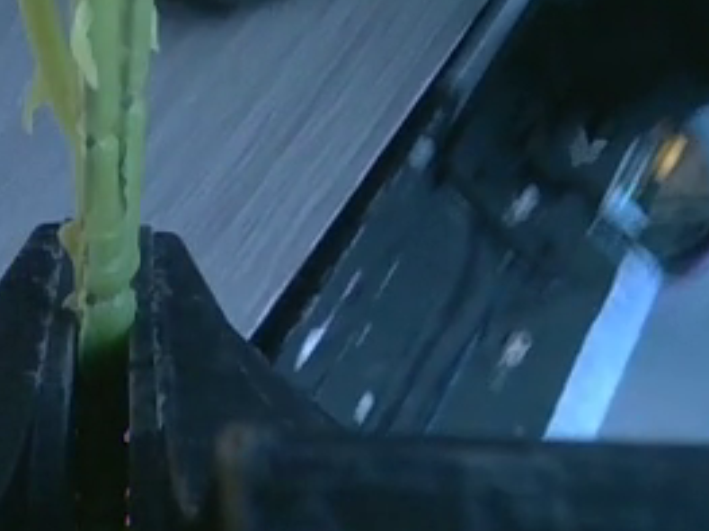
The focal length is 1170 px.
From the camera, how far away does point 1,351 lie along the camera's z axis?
0.099 meters

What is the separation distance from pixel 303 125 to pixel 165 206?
69mm

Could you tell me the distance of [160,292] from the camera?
0.392 feet

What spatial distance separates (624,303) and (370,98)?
14.1cm

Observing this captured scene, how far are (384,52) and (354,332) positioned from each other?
11.2 cm

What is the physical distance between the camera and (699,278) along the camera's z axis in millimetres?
547

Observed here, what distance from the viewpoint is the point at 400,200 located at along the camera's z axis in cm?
43.7

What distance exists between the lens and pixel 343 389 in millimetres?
402

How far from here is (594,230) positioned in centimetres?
50.0

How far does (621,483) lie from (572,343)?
1.470ft

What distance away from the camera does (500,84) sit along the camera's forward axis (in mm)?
481

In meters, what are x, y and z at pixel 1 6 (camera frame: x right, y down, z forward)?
(-0.108, -0.079, 0.342)

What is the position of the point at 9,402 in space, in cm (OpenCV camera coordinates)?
(-2.7, 1.1, 8.9)

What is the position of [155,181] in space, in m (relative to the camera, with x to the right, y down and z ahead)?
(-0.064, -0.026, 0.368)

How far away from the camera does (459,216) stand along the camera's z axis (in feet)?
1.491

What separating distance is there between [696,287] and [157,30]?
0.274 m

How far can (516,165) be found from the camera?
0.476m
